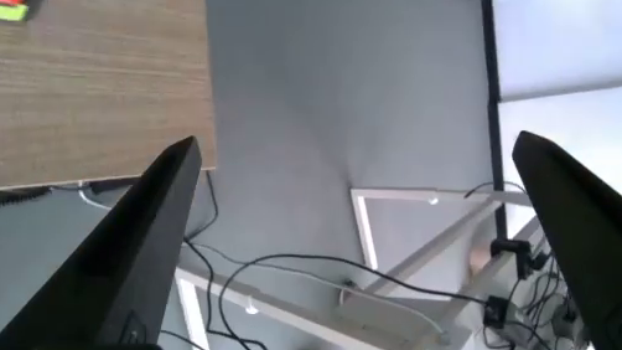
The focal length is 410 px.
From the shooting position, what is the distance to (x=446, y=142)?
204.7 centimetres

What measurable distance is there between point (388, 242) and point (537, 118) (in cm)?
104.3

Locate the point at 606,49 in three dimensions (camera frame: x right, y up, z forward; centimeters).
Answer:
(134.2, 57.2, 176.2)

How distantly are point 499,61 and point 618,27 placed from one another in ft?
1.74

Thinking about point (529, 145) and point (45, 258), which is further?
point (45, 258)

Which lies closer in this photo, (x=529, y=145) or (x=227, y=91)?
(x=529, y=145)

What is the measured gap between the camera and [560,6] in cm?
185.3

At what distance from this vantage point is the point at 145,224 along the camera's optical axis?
9.0 cm

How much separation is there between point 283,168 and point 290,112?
19.3cm

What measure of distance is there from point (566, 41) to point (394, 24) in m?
0.87

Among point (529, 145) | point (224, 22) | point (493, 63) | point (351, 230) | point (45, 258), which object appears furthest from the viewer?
point (493, 63)

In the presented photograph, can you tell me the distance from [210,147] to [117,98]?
0.269ft

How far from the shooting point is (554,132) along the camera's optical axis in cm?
199.3

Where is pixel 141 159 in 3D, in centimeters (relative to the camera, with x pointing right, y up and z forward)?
(-13.1, 1.2, 31.5)

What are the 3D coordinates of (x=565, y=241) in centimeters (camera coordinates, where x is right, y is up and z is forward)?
(6.3, -1.7, 9.8)

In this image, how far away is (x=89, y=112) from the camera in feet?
0.96

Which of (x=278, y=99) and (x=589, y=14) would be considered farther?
(x=589, y=14)

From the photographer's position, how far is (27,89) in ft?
0.88

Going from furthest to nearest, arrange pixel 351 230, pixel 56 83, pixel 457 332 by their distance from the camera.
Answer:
pixel 351 230
pixel 457 332
pixel 56 83

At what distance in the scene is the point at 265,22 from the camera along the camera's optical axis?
51.62 inches

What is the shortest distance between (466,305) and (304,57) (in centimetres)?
104.2

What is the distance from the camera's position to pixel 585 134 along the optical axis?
1.89 m

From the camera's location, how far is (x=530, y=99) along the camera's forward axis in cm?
203.8
